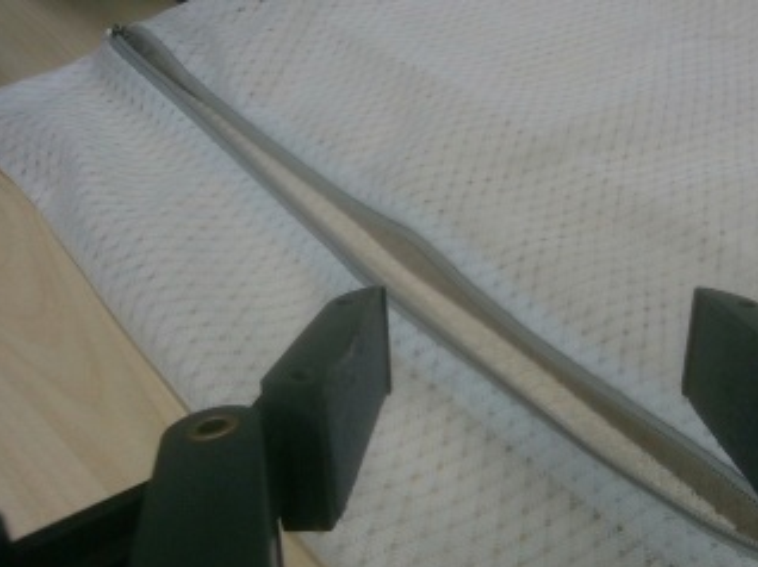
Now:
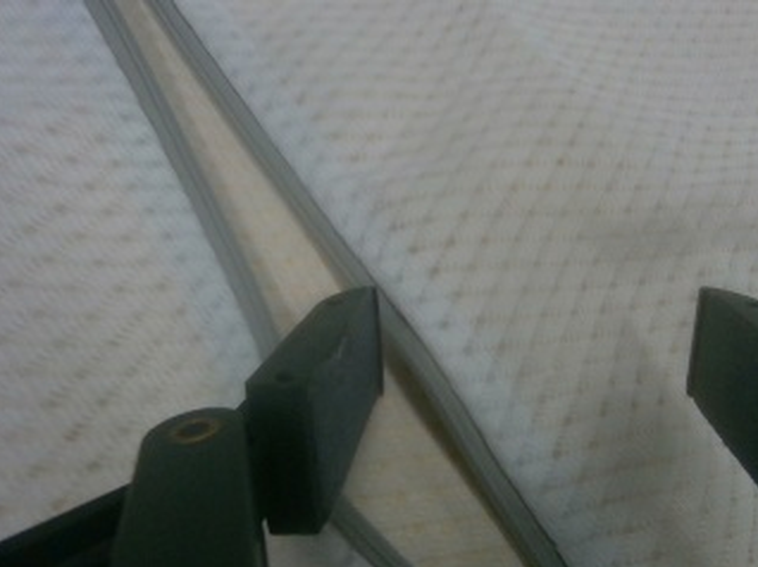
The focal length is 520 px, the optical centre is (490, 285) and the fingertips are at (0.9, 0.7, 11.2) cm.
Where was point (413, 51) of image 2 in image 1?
[378, 103]
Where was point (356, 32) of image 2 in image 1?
[343, 102]
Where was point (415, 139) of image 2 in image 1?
[389, 143]
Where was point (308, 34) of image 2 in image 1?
[316, 110]
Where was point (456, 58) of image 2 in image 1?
[403, 100]
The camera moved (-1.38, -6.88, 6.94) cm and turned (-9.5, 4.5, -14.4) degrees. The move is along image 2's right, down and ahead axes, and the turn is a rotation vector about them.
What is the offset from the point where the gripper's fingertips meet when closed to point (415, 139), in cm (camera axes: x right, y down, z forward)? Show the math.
In image 1: (389, 143)
Lens distortion: small
Without the rotation = (389, 143) rotated by (9.5, -4.5, 14.4) degrees = (391, 14)
Parallax in y = 14 - 139 = -125 px
Pixels from centre = 14 - 285 = -271 px
Depth = (focal length * move down - pixels from centre * move ahead) / parallax = (520 * (-6.88) - (-271) * 6.94) / (-125) = (-3577.6 - (-1880.74)) / (-125) = -1696.86 / (-125) = 13.6 cm
Right of the camera = (x - centre x) * depth / focal length = (415 - 490) * 13.6 / 520 = -2.0 cm
Down from the camera = (y - centre y) * depth / focal length = (139 - 285) * 13.6 / 520 = -3.8 cm
From the fingertips = (right, down, depth) - fingertips = (-2.0, -3.8, 13.6) - (0.9, 0.7, 11.2) = (-2.9, -4.5, 2.4) cm
Between the fingers? no
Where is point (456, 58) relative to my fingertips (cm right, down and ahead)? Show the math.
In image 1: (403, 100)
Lens distortion: small
Without the rotation = (403, 100) rotated by (9.5, -4.5, 14.4) degrees = (417, -30)
Parallax in y = -30 - 58 = -88 px
Pixels from centre = -30 - 285 = -315 px
Depth = (focal length * move down - pixels from centre * move ahead) / parallax = (520 * (-6.88) - (-315) * 6.94) / (-88) = (-3577.6 - (-2186.1)) / (-88) = -1391.5 / (-88) = 15.8 cm
Right of the camera = (x - centre x) * depth / focal length = (456 - 490) * 15.8 / 520 = -1.0 cm
Down from the camera = (y - centre y) * depth / focal length = (58 - 285) * 15.8 / 520 = -6.9 cm
From the fingertips = (right, down, depth) - fingertips = (-1.0, -6.9, 15.8) - (0.9, 0.7, 11.2) = (-1.9, -7.6, 4.6) cm
Between the fingers? no
